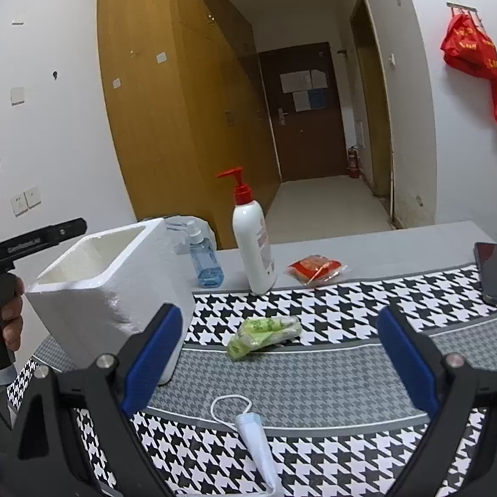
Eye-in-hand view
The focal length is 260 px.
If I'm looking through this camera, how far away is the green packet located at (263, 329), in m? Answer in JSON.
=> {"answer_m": 0.293}
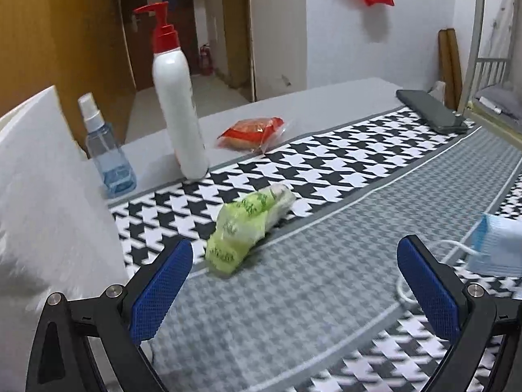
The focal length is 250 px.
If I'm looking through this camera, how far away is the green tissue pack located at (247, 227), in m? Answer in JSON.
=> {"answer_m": 0.174}
